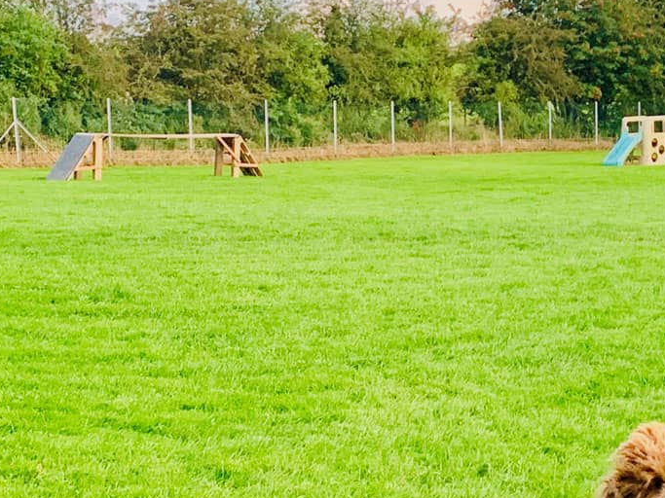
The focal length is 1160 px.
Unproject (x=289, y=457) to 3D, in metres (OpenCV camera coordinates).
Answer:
(-0.16, 0.77, 4.29)

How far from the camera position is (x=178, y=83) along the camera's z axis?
35276mm

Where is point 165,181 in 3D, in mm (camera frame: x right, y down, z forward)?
(-3037, -1224, 20848)

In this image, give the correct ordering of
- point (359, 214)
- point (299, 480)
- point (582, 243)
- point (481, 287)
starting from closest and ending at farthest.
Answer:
1. point (299, 480)
2. point (481, 287)
3. point (582, 243)
4. point (359, 214)

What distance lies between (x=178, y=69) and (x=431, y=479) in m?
32.0

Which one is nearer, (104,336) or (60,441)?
(60,441)

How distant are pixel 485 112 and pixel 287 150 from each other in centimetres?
970

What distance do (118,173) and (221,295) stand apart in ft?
53.5

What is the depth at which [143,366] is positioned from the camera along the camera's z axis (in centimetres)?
573

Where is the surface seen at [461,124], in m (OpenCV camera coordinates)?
(4.18, -4.04, 38.14)

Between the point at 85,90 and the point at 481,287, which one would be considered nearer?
the point at 481,287

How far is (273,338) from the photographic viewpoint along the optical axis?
21.2ft

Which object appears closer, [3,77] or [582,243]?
[582,243]

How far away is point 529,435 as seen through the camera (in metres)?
4.66

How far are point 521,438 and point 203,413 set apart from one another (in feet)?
4.29

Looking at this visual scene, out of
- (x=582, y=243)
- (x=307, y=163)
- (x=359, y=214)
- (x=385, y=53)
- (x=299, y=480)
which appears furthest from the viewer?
(x=385, y=53)

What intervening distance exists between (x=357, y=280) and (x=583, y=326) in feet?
7.05

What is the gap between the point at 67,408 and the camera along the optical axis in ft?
16.1

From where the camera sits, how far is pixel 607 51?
147 feet

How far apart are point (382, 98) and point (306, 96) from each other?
3389 millimetres

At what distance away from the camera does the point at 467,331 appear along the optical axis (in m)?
6.73

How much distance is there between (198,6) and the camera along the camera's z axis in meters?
35.3

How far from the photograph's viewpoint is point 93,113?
29.8m
